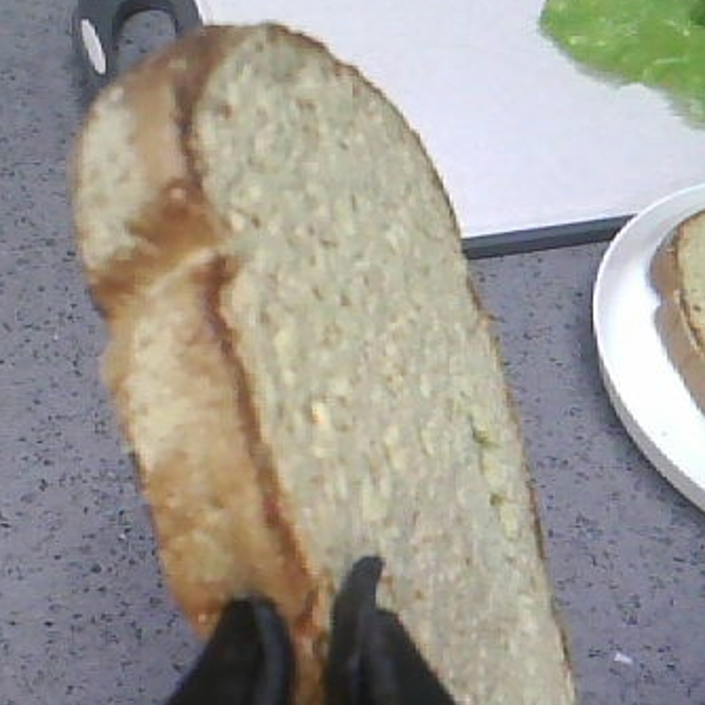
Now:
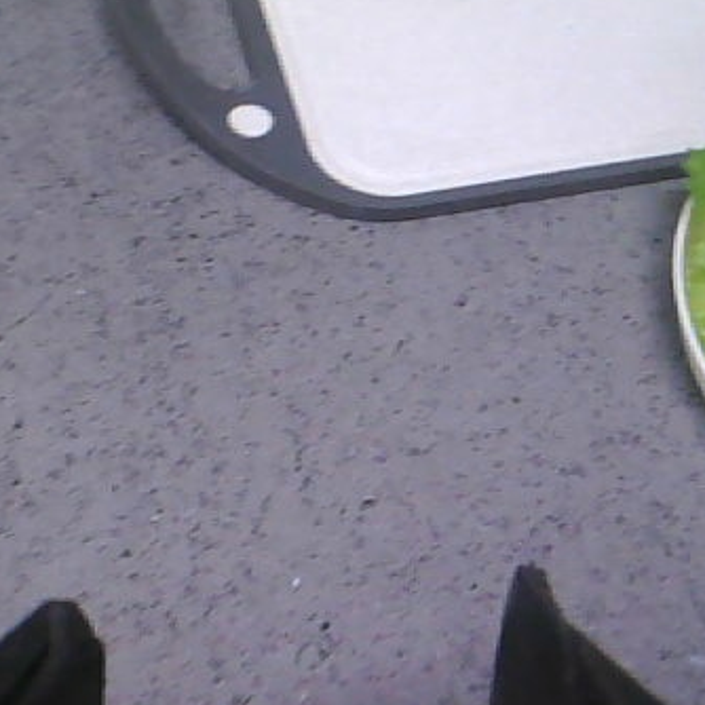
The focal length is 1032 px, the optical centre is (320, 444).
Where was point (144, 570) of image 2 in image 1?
[111, 584]
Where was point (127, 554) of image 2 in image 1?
[96, 569]
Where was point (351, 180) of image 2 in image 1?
hidden
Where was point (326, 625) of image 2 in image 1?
hidden
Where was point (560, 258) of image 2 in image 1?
[492, 309]
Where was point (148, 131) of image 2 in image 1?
hidden
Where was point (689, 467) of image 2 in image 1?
[610, 487]
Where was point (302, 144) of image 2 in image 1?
hidden
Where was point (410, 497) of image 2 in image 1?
hidden
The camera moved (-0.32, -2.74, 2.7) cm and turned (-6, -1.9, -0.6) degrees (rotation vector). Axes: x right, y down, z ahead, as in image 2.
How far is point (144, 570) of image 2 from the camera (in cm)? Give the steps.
Same point in image 1: (111, 584)
Lens distortion: small
Corrected for the turn = (111, 584) rotated by (6, 1.9, 0.6) degrees = (147, 473)
Shift in y = 473 − 570 = -97 px
Pixels from centre = 473 − 444 = 29 px
Depth = (focal length × move down − pixels from centre × move ahead) ÷ shift = (1032 × (-2.74) − 29 × 2.7) ÷ (-97) = (-2827.68 − 78.3) ÷ (-97) = -2905.98 ÷ (-97) = 30.0 cm
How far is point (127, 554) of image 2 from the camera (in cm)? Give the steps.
Same point in image 1: (96, 569)
Lens distortion: small
Corrected for the turn = (96, 569) rotated by (6, 1.9, 0.6) degrees = (132, 458)
Shift in y = 458 − 554 = -96 px
Pixels from centre = 458 − 444 = 14 px
Depth = (focal length × move down − pixels from centre × move ahead) ÷ shift = (1032 × (-2.74) − 14 × 2.7) ÷ (-96) = (-2827.68 − 37.8) ÷ (-96) = -2865.48 ÷ (-96) = 29.8 cm
